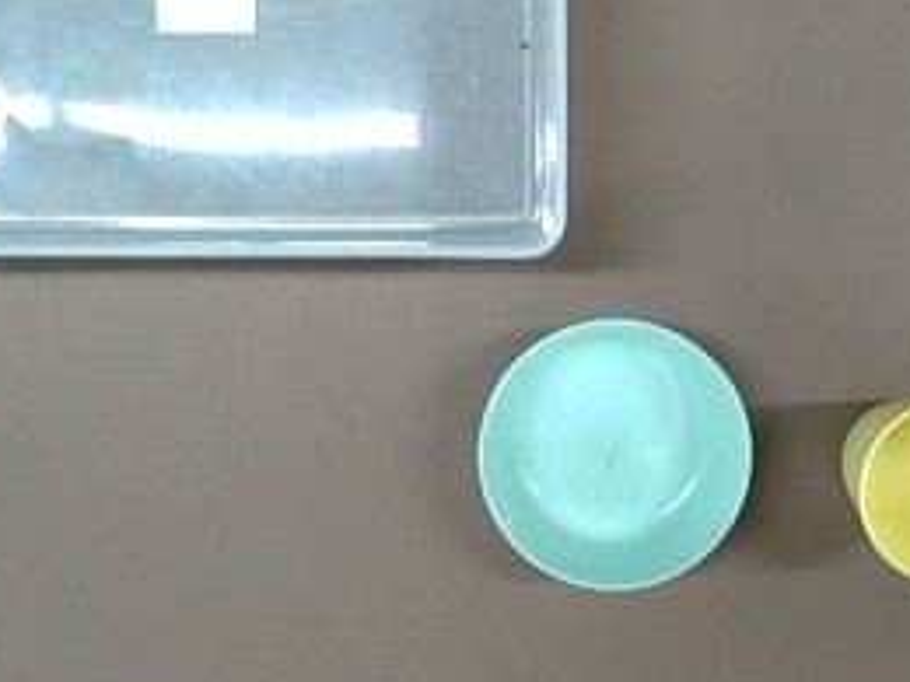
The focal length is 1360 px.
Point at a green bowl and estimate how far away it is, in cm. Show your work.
Position in the image: (617, 442)
Opposite edges: (481, 454), (750, 454)
Apparent span = 750 - 481 = 269 px
Physical span: about 12.2 cm
Distance from the camera = focal length * physical span / apparent span = 1360 * 12.2 / 269 = 61.7 cm
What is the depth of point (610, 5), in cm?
62.1
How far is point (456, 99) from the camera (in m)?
0.624
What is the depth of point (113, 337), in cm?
63.0
